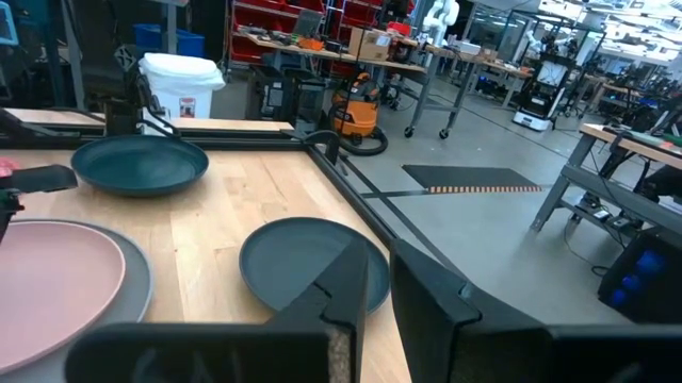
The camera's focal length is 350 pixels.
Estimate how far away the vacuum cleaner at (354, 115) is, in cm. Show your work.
Physical span ≈ 47.8 cm
Opposite edges: (329, 120), (378, 112)
Apparent span = √((378 - 329)² + (120 - 112)²) = 50 px
Distance = focal length × physical span / apparent span = 350 × 47.8 / 50 = 334.6 cm
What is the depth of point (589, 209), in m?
2.562
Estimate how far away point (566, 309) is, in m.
1.842
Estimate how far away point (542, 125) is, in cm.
510.3
